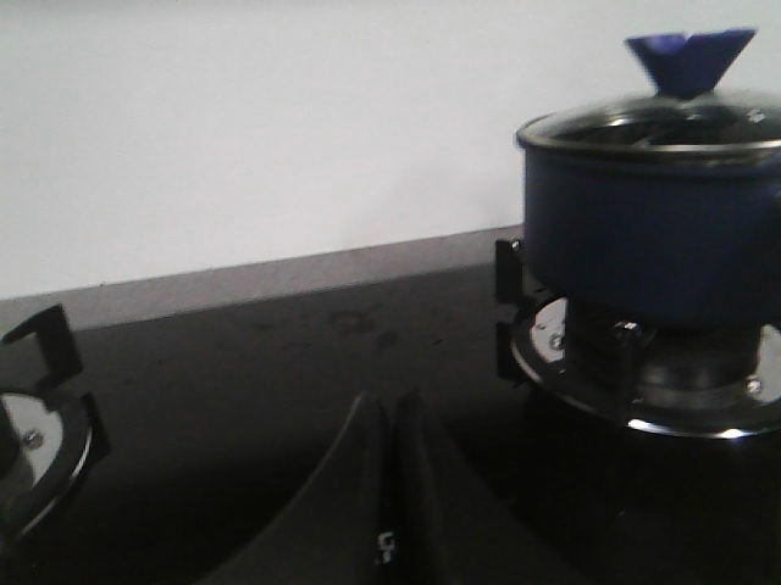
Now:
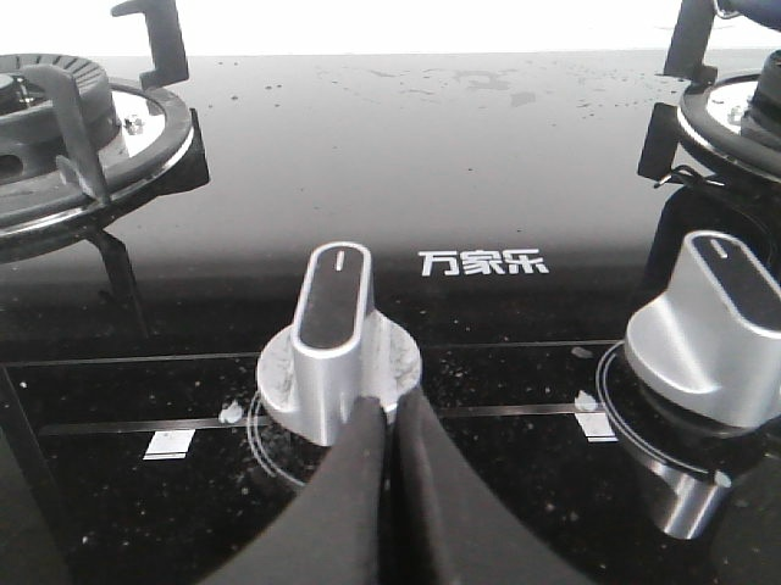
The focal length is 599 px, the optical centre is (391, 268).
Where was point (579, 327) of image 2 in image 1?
out of view
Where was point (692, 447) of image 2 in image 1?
out of view
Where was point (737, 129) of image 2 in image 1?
[558, 356]
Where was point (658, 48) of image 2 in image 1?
hidden
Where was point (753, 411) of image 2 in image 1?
out of view
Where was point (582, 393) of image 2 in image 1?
out of view
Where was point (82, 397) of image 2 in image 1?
out of view
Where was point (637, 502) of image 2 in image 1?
out of view
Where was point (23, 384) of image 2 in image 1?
out of view
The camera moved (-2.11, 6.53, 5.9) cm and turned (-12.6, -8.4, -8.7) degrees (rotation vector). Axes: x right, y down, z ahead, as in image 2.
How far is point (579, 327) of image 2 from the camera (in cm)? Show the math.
Match in image 1: out of view, so can't triangulate
Estimated depth ≈ 19.7 cm
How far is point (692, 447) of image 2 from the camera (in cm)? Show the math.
Match in image 1: out of view, so can't triangulate
Estimated depth ≈ 15.8 cm
